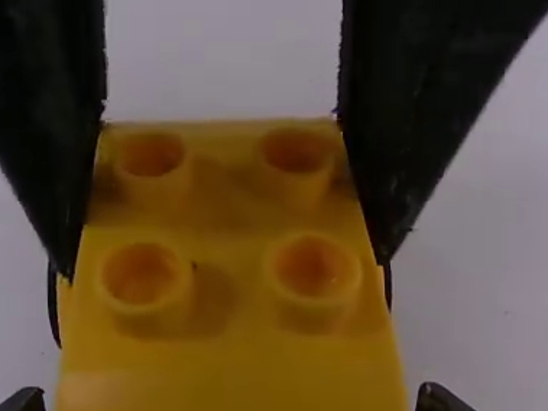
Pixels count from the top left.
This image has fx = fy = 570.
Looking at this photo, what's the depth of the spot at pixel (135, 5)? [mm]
around 196 millimetres
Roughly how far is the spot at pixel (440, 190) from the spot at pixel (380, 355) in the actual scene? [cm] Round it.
around 10 centimetres
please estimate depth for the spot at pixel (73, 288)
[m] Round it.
around 0.06 metres
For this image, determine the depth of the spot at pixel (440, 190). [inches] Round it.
around 6 inches
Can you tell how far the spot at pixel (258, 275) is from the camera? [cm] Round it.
around 6 centimetres
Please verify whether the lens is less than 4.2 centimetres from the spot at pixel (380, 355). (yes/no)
no
